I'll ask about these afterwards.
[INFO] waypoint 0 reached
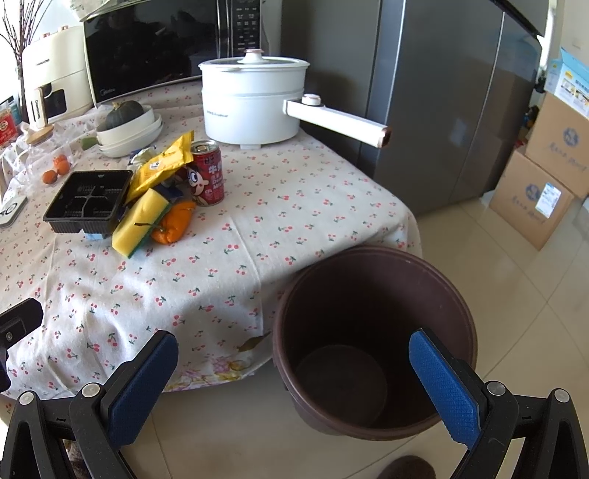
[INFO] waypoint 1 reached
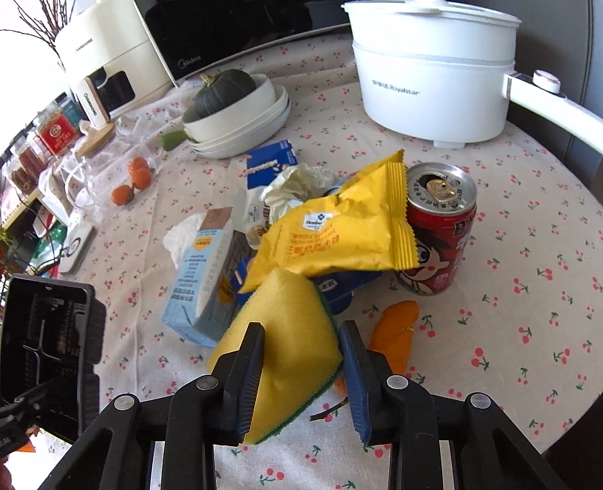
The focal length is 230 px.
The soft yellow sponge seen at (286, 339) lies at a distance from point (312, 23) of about 48 cm.
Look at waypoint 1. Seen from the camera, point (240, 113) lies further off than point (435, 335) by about 16 cm.
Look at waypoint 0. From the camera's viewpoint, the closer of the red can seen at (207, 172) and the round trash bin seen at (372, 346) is the red can.
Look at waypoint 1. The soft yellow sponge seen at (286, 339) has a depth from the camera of 11 cm.
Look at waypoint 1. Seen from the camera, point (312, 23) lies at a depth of 34 cm.
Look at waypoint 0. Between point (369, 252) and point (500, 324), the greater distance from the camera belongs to point (500, 324).
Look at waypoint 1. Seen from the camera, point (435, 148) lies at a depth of 30 cm.
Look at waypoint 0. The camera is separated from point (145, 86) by 51 cm.
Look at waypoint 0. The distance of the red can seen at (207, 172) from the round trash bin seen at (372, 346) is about 46 cm.
